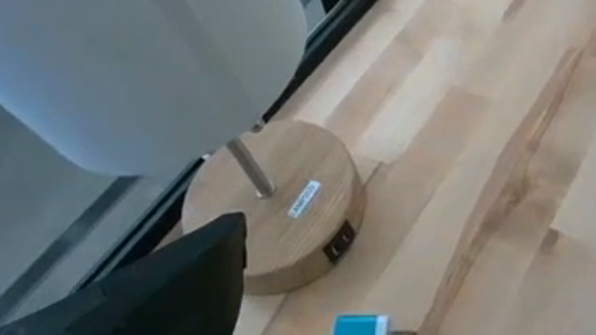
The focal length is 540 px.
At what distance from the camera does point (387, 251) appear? About 39.1 cm.
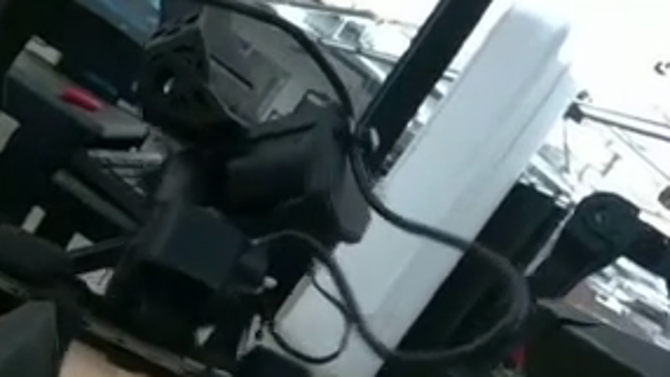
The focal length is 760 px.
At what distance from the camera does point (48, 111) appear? About 92.3 cm.
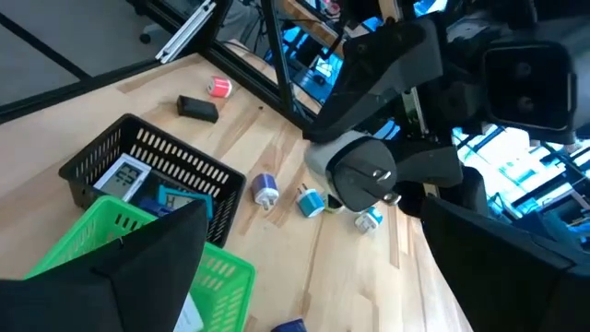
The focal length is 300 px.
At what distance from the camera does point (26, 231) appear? About 25.3 cm.
